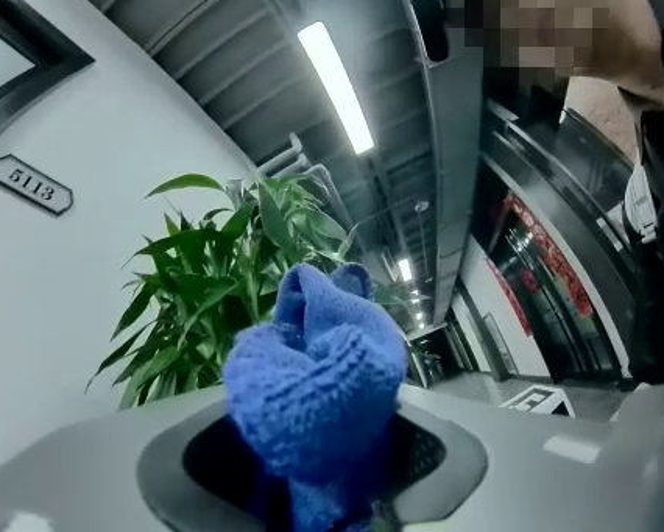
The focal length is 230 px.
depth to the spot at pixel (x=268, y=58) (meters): 1.40
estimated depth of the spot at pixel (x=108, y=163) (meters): 0.59
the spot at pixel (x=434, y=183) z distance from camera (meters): 3.09
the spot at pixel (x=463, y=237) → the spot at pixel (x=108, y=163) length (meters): 4.79
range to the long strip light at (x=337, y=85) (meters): 1.50
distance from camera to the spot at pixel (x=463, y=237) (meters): 4.12
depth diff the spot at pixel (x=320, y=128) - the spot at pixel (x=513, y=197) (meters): -0.56
